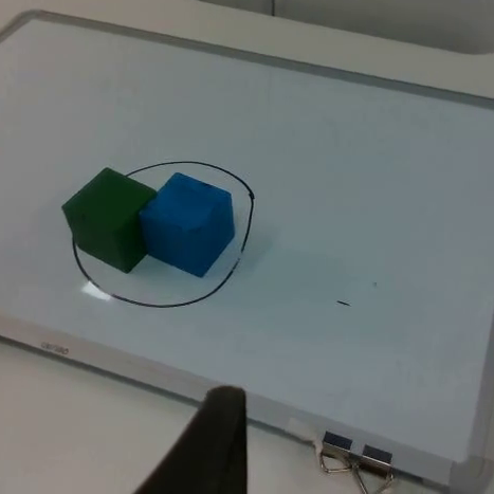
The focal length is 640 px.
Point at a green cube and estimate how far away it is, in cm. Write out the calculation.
Location: (102, 214)
Opposite edges: (92, 255), (130, 179)
Span in pixels = sqrt((130 - 92)^2 + (255 - 179)^2) = 85 px
Real span ≈ 6.6 cm
Depth = focal length * real span / span in pixels = 640 * 6.6 / 85 = 49.7 cm
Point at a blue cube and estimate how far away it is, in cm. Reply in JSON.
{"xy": [186, 221], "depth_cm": 45.1}
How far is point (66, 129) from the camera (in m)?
0.60
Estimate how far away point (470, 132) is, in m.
0.59
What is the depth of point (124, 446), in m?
0.40
